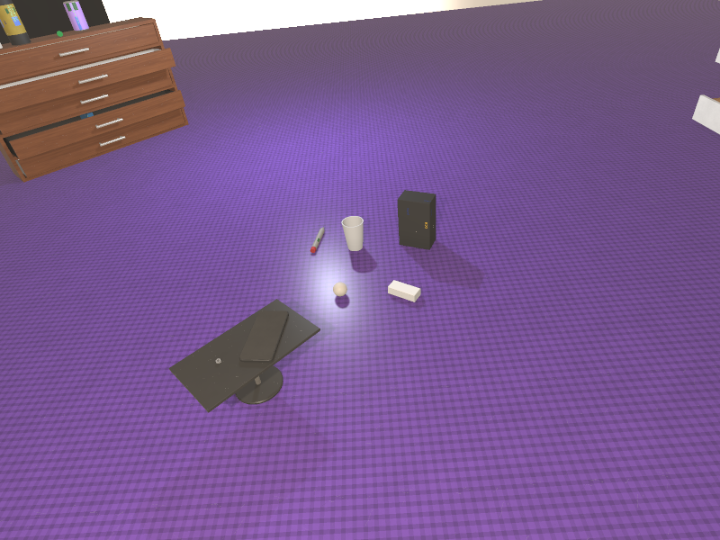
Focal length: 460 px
The block @ [404, 291] has a depth from the camera of 4 ft.
Measured from the camera, the cup @ [354, 232] is 5 ft away.
From the block @ [404, 291] to the cup @ [354, 232] it is 1 ft.
From the viewpoint of this photo, the spot at [190, 180] is 7 ft away.
Of the spot at [139, 322] and the spot at [710, 139], the one with the larger depth is the spot at [710, 139].
The z-distance from the camera to the box @ [417, 219] is 5 ft.
Measured from the camera, the spot at [411, 238] is 5 ft away.
From the camera's viewpoint, the farther of the spot at [63, 354] and the spot at [293, 326] is the spot at [63, 354].
